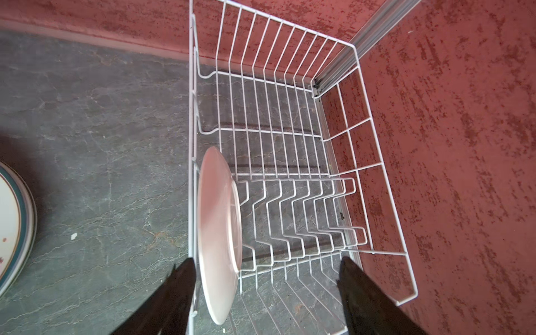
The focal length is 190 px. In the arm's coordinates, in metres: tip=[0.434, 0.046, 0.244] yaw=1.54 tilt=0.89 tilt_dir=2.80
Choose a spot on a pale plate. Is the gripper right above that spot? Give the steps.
Pale plate: at (218, 203)
Going straight down, the gripper lands at: (227, 256)
Error right in the image: about -0.013 m
Error up in the image: about 0.044 m
Image right, in the arm's axes = (cos(yaw), sin(yaw)) = (cos(1.54), sin(1.54)) = (0.031, 1.000)
Image up, in the arm's axes = (-sin(yaw), cos(yaw)) = (-1.000, 0.031)
Move = error right * image right + error up * image up = -0.013 * (0.031, 1.000) + 0.044 * (-1.000, 0.031) = (-0.044, -0.012) m
Target = tip + move = (0.434, 0.046) + (-0.044, -0.012) = (0.390, 0.034) m
Length of the move = sqrt((-0.044)^2 + (-0.012)^2) = 0.046 m
Lined up (within 0.02 m)? 0.046 >= 0.02, so no
